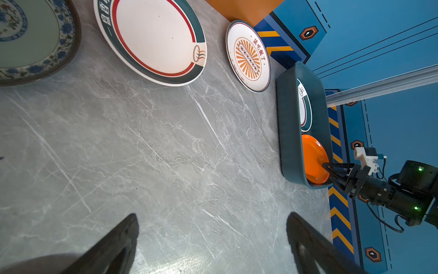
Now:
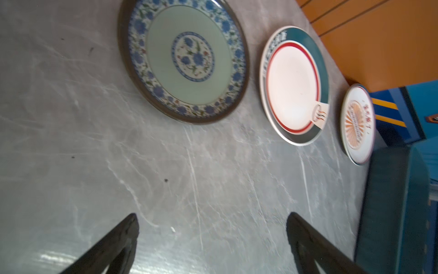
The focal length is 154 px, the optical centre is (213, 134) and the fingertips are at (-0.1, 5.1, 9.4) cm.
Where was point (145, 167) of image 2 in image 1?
out of view
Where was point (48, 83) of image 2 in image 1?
out of view
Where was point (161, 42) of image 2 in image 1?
out of view
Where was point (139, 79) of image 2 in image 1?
out of view
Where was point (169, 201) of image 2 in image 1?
[17, 178]
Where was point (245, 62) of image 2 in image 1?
[70, 10]
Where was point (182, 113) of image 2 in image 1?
out of view
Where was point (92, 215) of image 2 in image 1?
out of view
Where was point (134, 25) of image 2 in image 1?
out of view
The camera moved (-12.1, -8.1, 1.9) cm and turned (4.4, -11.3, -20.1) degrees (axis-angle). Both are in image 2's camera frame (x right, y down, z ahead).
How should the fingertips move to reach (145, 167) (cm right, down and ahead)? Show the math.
Same point in image 1: out of view, so can't triangulate
Estimated depth ≈ 16.1 cm
Right of the camera ≈ -7.1 cm
Down from the camera ≈ 3.2 cm
From the fingertips = (right, down, depth) - fingertips = (-7.1, 3.2, 16.1) - (-0.1, 5.1, 9.4) = (-7.0, -1.9, 6.7) cm
Between the fingers? no
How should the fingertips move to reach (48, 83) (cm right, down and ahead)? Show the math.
Same point in image 1: out of view, so can't triangulate
Estimated depth ≈ 12.7 cm
Right of the camera ≈ -13.7 cm
Down from the camera ≈ -3.9 cm
From the fingertips = (right, down, depth) - fingertips = (-13.7, -3.9, 12.7) - (-0.1, 5.1, 9.4) = (-13.6, -9.0, 3.3) cm
Between the fingers? no
